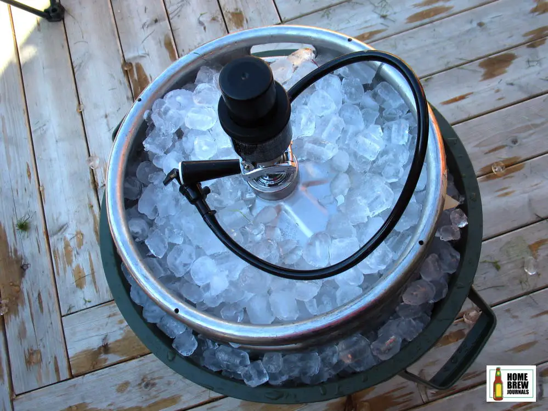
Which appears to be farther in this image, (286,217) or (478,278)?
(478,278)

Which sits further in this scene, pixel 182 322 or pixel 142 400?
pixel 142 400

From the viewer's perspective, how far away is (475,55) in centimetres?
141

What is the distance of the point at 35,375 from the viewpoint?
129 cm

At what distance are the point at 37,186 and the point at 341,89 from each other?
1.09 meters

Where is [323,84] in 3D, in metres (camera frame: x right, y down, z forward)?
(0.11, -0.25, 0.91)

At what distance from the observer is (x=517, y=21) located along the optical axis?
56.1 inches

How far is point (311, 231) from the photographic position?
81 centimetres

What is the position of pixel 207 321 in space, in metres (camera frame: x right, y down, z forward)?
(-0.10, 0.18, 0.67)

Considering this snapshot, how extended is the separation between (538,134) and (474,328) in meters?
0.76

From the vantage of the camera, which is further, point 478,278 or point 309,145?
point 478,278

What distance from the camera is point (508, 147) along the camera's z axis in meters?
1.34

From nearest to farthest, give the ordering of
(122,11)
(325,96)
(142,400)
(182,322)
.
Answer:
(182,322) < (325,96) < (142,400) < (122,11)

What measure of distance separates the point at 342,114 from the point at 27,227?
111 cm

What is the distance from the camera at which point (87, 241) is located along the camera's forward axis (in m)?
1.38

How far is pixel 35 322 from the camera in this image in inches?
52.4

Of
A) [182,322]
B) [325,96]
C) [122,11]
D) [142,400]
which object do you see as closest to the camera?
[182,322]

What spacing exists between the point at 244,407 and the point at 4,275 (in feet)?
2.85

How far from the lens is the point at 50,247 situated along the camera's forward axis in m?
1.38

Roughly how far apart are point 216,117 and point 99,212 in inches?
28.7

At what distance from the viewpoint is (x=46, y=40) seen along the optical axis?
1566 mm

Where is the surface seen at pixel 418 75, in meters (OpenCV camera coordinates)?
(0.47, -0.42, 1.39)

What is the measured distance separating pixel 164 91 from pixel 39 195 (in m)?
0.82
